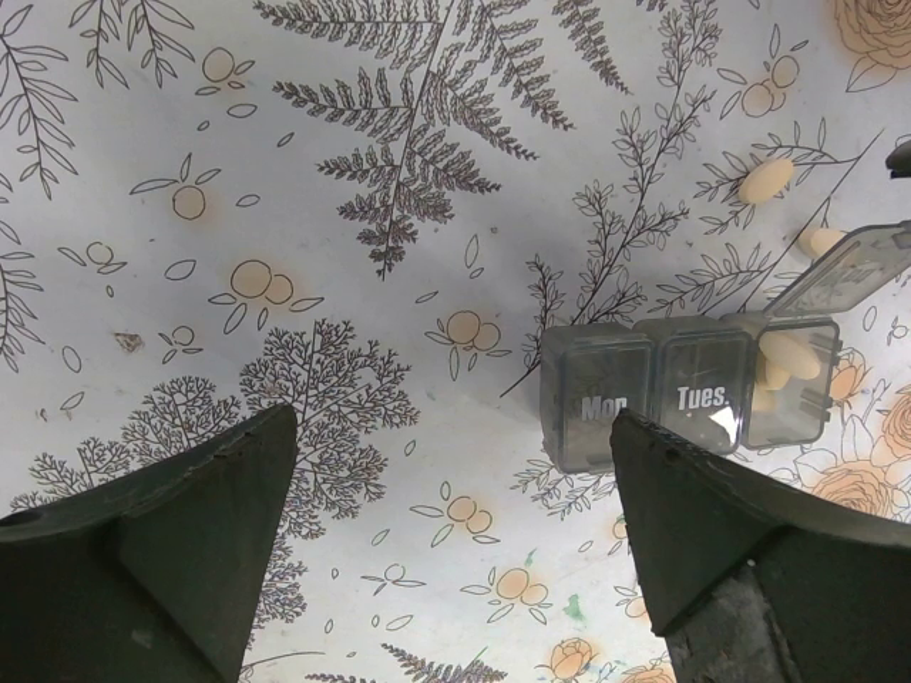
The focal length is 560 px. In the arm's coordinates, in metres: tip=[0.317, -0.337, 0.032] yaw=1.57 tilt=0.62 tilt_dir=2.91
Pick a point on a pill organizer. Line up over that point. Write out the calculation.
Pill organizer: at (738, 380)
Going straight down, the gripper lands at: (440, 394)
Gap right in the image ≈ 0.081 m
Gap up in the image ≈ 0.008 m
Image right, in the arm's axes = (cos(yaw), sin(yaw)) = (cos(1.57), sin(1.57)) = (0.001, 1.000)
Image up, in the arm's axes = (-sin(yaw), cos(yaw)) = (-1.000, 0.001)
Move = gap right * image right + gap up * image up = 0.081 * (0.001, 1.000) + 0.008 * (-1.000, 0.001) = (-0.008, 0.081) m
Goal = tip + move = (0.317, -0.337) + (-0.008, 0.081) = (0.309, -0.256) m
Length of the move = sqrt((-0.008)^2 + 0.081^2) = 0.081 m
Lined up before the move (within 0.02 m)? 0.081 >= 0.02, so no
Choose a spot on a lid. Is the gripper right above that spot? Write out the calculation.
Lid: at (871, 255)
Going straight down, the gripper lands at: (440, 394)
Gap right in the image ≈ 0.095 m
Gap up in the image ≈ 0.045 m
Image right, in the arm's axes = (cos(yaw), sin(yaw)) = (cos(1.57), sin(1.57)) = (0.001, 1.000)
Image up, in the arm's axes = (-sin(yaw), cos(yaw)) = (-1.000, 0.001)
Move = gap right * image right + gap up * image up = 0.095 * (0.001, 1.000) + 0.045 * (-1.000, 0.001) = (-0.045, 0.095) m
Goal = tip + move = (0.317, -0.337) + (-0.045, 0.095) = (0.272, -0.242) m
Length of the move = sqrt((-0.045)^2 + 0.095^2) = 0.105 m
Lined up (within 0.02 m)? 0.105 >= 0.02, so no
